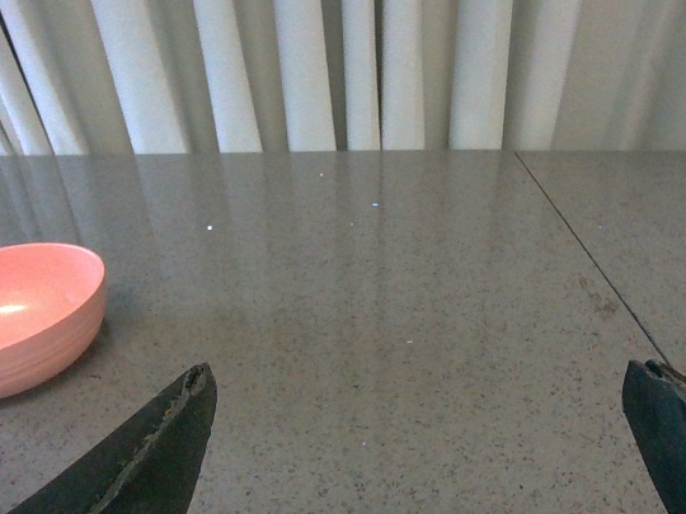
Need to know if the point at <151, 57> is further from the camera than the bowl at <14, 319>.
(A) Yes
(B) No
A
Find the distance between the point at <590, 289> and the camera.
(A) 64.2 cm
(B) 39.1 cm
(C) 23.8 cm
B
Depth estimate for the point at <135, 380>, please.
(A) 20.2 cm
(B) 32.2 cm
B
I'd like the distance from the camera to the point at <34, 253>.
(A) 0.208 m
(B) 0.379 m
B
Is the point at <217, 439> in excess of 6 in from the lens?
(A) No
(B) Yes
B
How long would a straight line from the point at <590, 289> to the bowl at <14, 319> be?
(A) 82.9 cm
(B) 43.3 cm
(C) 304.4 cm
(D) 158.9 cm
B
